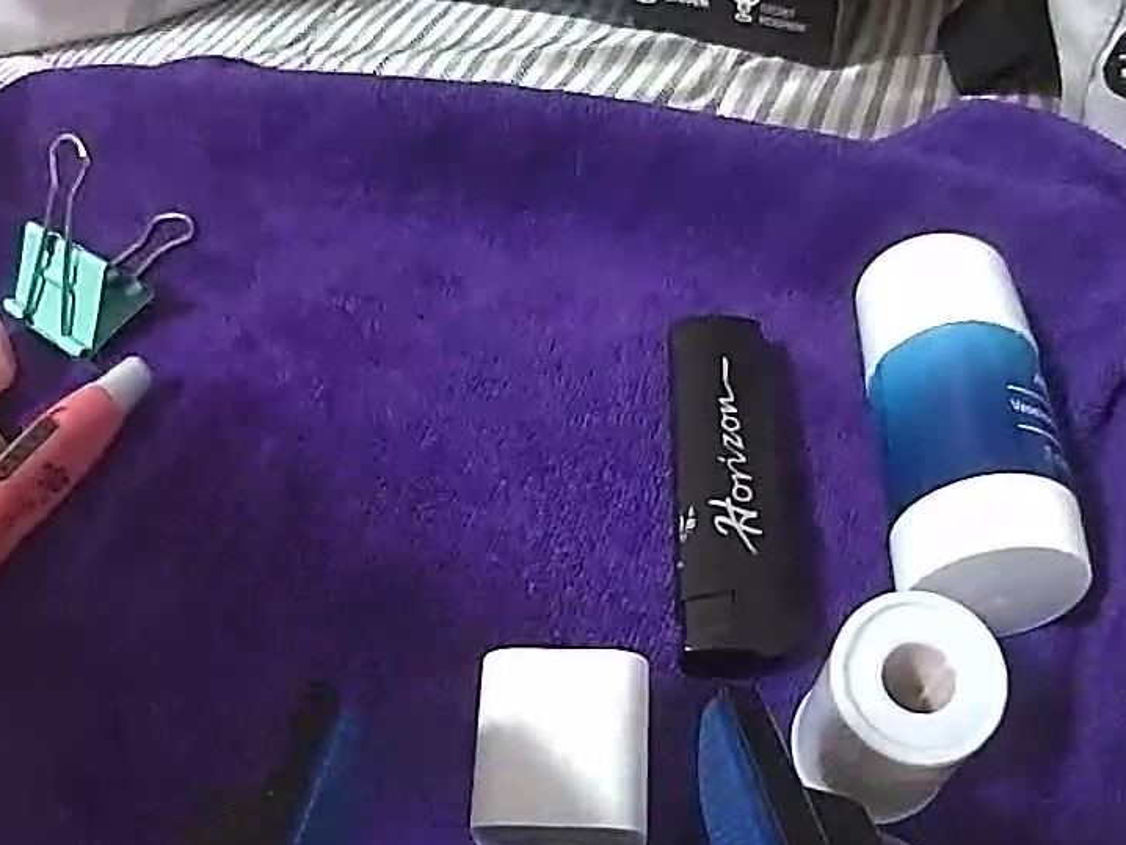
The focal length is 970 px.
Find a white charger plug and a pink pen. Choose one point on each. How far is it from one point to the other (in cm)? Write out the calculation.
White charger plug: at (559, 795), depth ≈ 13.2 cm
Pink pen: at (71, 435), depth ≈ 19.8 cm
Offset in the image plane ≈ 11.9 cm
Depth offset = 19.8 - 13.2 = 6.6 cm
Distance = √(offset in the image plane² + depth offset²) = √(11.9² + 6.6²) = 13.6 cm
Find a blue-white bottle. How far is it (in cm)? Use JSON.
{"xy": [968, 435], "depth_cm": 15.3}
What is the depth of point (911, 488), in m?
0.16
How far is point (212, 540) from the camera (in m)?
0.19
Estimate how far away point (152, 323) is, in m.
0.23
